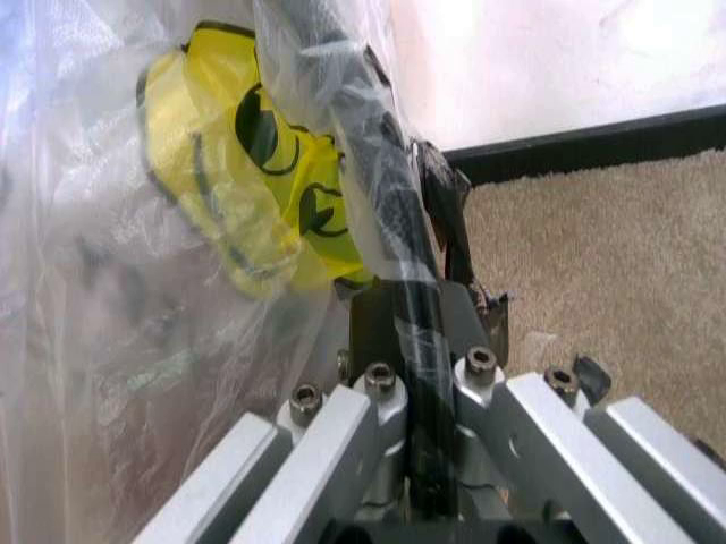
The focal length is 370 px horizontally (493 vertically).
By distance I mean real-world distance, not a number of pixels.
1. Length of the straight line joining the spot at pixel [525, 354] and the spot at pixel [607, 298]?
106 millimetres
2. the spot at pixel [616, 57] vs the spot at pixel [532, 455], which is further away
the spot at pixel [616, 57]
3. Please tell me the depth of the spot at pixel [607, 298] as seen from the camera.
405 millimetres
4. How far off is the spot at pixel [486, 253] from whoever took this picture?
452 millimetres
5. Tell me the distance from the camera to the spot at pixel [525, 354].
396 millimetres
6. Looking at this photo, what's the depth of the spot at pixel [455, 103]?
411 millimetres
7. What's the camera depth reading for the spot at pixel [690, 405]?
349 millimetres
